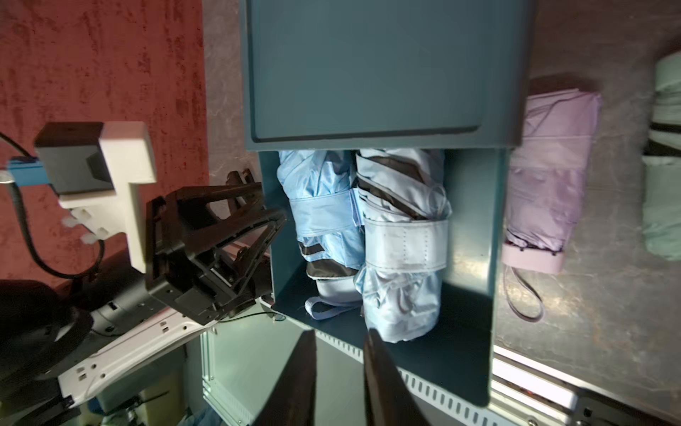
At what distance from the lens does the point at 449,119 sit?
11.7cm

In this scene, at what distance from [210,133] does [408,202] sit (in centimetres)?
62.9

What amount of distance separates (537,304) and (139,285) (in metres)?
0.406

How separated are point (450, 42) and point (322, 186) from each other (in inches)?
4.49

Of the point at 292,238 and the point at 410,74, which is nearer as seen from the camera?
the point at 410,74

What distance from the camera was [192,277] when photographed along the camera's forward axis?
0.576 ft

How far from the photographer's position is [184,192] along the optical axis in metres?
0.214

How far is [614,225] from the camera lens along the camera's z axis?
0.796ft

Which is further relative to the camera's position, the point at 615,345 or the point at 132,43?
the point at 132,43

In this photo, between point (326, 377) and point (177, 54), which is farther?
point (177, 54)

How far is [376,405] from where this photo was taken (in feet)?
0.210

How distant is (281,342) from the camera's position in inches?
22.06

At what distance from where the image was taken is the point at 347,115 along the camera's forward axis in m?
0.148

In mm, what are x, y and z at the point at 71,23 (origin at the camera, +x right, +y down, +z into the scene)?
(-501, -325, 450)

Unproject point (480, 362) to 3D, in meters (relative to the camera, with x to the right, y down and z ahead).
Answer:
(0.096, 0.095, 0.157)

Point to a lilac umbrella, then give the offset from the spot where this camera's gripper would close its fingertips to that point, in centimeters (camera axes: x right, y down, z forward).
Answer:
(545,176), offset (20.9, -8.1, 14.3)

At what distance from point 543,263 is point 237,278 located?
0.311 meters

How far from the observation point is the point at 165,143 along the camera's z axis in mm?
606
